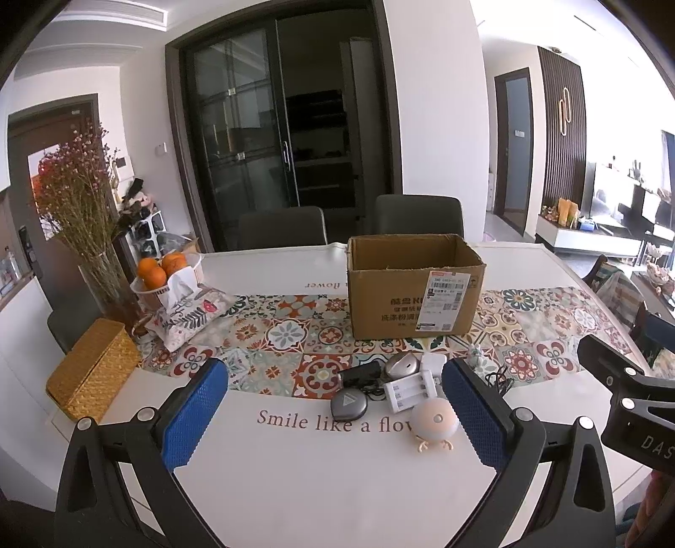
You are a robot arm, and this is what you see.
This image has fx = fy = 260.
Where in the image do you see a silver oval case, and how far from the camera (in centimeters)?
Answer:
(401,364), 40 centimeters
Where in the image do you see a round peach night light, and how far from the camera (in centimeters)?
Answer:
(434,424), 29 centimeters
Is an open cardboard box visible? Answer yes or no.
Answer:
Yes.
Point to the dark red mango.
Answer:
Not found.
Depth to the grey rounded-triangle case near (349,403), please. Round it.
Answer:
Roughly 35 centimeters.
